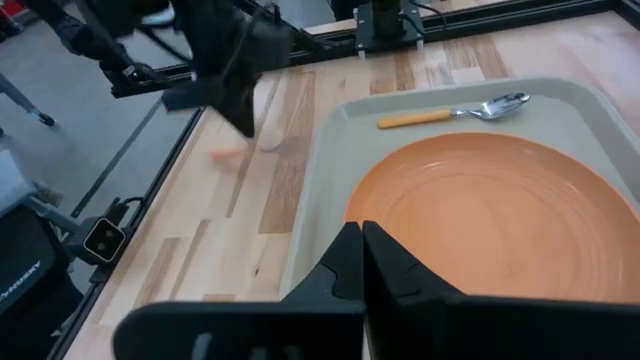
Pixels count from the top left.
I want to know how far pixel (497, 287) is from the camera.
I'd estimate 281 mm.

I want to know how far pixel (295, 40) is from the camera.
I'd estimate 624 mm.

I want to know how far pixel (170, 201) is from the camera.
I'd estimate 479 mm.

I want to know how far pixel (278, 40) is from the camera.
I'd estimate 338 mm.

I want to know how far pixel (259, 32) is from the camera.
I'd estimate 329 mm.

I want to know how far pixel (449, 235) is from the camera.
I'd estimate 328 mm.

